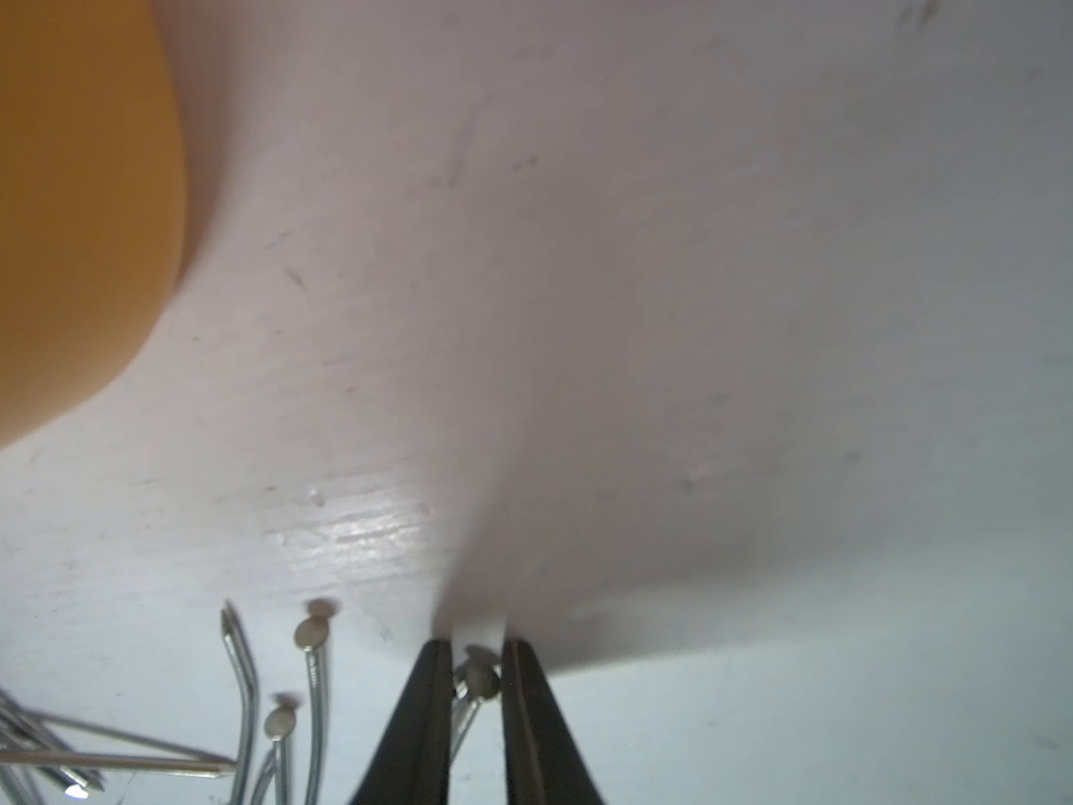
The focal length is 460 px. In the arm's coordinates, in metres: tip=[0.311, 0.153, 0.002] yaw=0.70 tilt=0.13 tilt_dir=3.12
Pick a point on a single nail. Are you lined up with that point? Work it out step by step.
Single nail: pixel (478, 682)
Where the gripper would land: (478, 664)
Gap right in the image ≈ 0.001 m
Gap up in the image ≈ 0.003 m
Image right, in the arm's axes = (cos(yaw), sin(yaw)) = (cos(0.70), sin(0.70)) = (0.765, 0.644)
Image up, in the arm's axes = (-sin(yaw), cos(yaw)) = (-0.644, 0.765)
Move = gap right * image right + gap up * image up = 0.001 * (0.765, 0.644) + 0.003 * (-0.644, 0.765) = (-0.001, 0.003) m
Target = tip + move = (0.311, 0.153) + (-0.001, 0.003) = (0.310, 0.156) m
Distance to move = sqrt((-0.001)^2 + 0.003^2) = 0.003 m
Lined up (within 0.02 m)? 0.003 < 0.02, so yes
